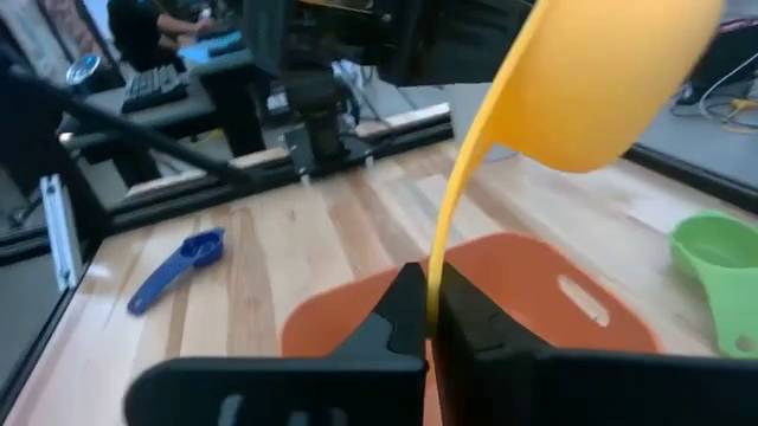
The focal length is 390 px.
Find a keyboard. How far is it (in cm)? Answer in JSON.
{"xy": [149, 88], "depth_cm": 104.8}
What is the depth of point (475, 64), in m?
0.165
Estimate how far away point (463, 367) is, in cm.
6.5
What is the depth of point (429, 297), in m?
0.085
